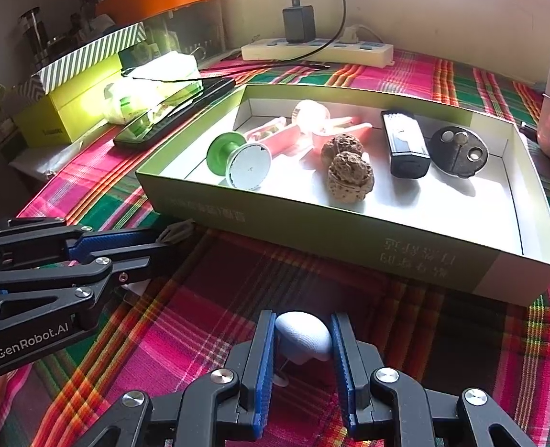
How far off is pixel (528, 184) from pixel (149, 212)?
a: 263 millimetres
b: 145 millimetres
a
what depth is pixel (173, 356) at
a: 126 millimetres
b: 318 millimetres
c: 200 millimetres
a
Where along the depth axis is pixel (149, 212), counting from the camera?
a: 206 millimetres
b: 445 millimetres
a
